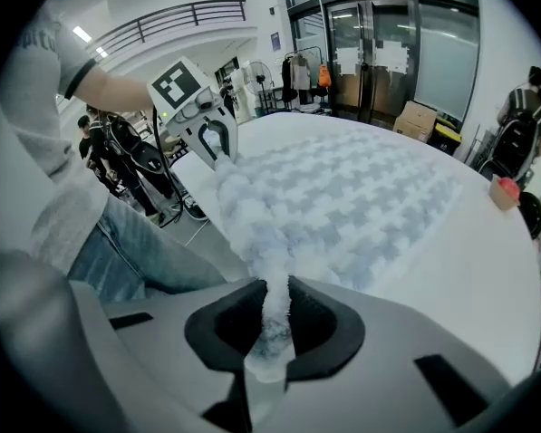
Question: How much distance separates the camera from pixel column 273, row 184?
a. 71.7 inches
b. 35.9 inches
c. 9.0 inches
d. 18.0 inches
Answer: c

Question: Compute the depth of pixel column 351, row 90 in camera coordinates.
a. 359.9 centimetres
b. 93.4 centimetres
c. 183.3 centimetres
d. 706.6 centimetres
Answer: c

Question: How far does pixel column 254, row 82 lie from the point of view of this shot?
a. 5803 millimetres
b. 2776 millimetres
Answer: b

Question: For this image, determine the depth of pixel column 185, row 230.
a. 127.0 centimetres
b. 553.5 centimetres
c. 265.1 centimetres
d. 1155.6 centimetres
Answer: a

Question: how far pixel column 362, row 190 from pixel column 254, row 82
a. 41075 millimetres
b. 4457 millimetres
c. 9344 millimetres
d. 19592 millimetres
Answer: b

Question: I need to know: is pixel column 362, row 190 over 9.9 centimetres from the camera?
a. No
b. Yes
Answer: b

